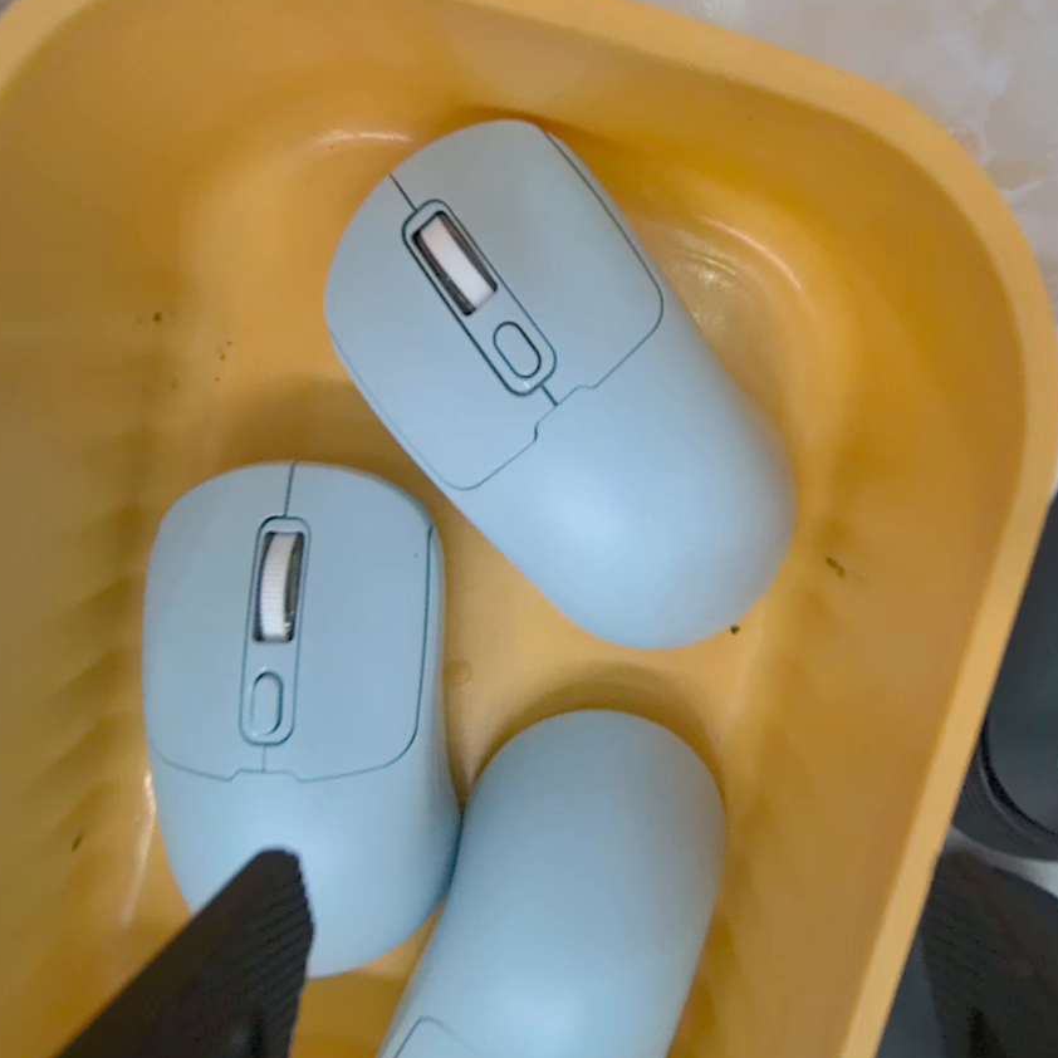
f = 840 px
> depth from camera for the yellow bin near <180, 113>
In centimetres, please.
14.6 cm
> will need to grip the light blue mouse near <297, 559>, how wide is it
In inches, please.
2.1 in
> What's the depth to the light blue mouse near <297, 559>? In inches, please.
6.3 in
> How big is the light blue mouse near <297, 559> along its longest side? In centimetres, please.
9.7 cm
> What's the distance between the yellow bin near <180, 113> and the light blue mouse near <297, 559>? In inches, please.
3.0 in
